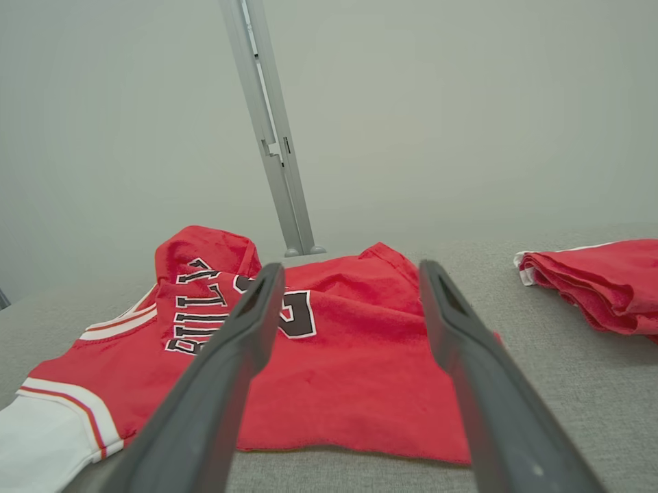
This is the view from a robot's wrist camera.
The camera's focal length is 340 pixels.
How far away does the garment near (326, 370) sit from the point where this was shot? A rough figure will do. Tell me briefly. Roughly 0.26 m.
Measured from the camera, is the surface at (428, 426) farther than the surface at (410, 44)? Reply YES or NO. NO
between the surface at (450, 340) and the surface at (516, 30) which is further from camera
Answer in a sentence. I think the surface at (516, 30).
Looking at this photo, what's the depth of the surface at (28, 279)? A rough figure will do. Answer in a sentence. It's 1.02 m away.
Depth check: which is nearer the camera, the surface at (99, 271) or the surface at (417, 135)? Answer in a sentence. That's the surface at (417, 135).
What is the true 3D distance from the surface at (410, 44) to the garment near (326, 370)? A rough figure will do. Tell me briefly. About 0.61 m apart.
